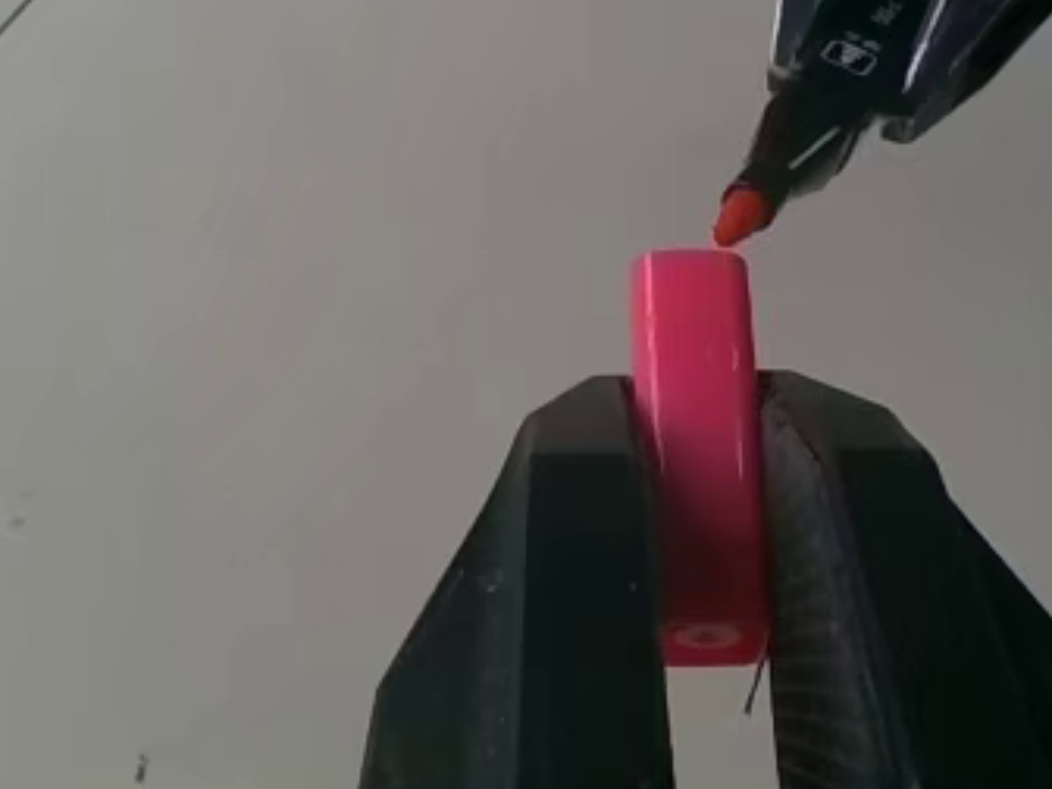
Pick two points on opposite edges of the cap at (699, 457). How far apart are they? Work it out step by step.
Actual size ≈ 3.2 cm
Edges: (685, 248), (713, 663)
Size in pixels = sqrt((713 - 685)^2 + (663 - 248)^2) = 416 px
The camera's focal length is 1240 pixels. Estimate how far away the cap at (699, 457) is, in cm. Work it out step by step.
Depth = focal length * actual size / size in pixels = 1240 * 3.2 / 416 = 9.5 cm
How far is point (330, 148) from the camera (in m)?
0.262
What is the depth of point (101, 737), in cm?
16.8
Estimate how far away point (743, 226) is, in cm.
11.8
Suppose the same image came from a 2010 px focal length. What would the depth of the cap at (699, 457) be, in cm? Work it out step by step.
Depth = focal length * actual size / size in pixels = 2010 * 3.2 / 416 = 15.5 cm
